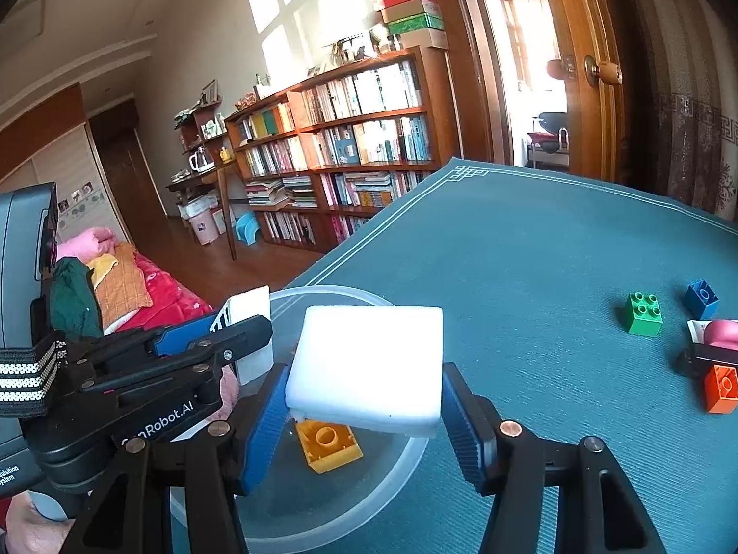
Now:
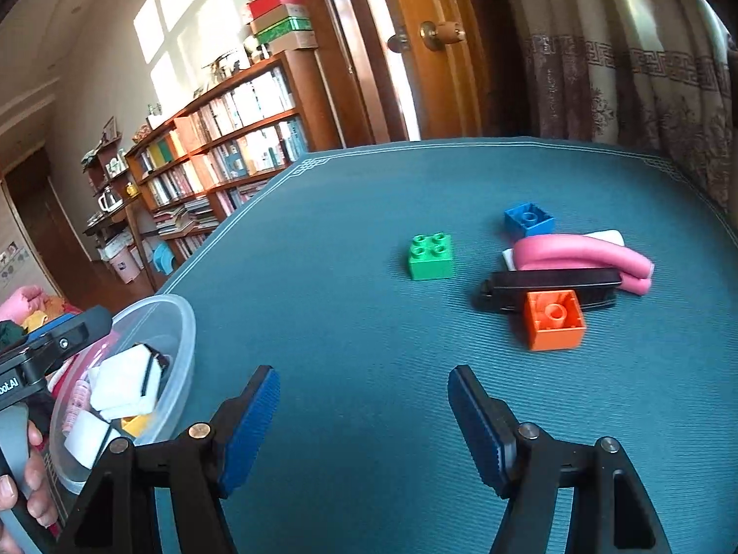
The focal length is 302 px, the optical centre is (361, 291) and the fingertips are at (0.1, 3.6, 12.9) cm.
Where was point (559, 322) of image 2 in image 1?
[727, 392]
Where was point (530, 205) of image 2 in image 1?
[703, 282]
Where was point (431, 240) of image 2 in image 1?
[646, 300]
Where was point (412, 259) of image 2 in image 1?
[636, 315]
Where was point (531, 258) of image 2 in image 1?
[720, 337]
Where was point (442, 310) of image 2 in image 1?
[652, 366]
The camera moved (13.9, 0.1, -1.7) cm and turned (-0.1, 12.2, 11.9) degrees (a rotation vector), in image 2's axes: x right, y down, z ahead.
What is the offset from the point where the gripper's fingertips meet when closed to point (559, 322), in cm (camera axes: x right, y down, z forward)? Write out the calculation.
Same point in image 1: (727, 392)
Lens distortion: too large to triangulate
Depth ≈ 14.3 cm
Right of the camera ≈ 11.2 cm
Down from the camera ≈ 1.7 cm
Offset = (right, down, depth) - fingertips = (11.2, 1.7, 14.3) - (0.1, 3.6, 12.9) = (11.1, -1.9, 1.4) cm
Between the fingers? no
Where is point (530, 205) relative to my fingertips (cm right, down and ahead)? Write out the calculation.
Same point in image 1: (703, 282)
Lens distortion: too large to triangulate
Depth ≈ 22.5 cm
Right of the camera ≈ 14.7 cm
Down from the camera ≈ -7.5 cm
Offset = (right, down, depth) - fingertips = (14.7, -7.5, 22.5) - (0.1, 3.6, 12.9) = (14.6, -11.1, 9.6) cm
Between the fingers? no
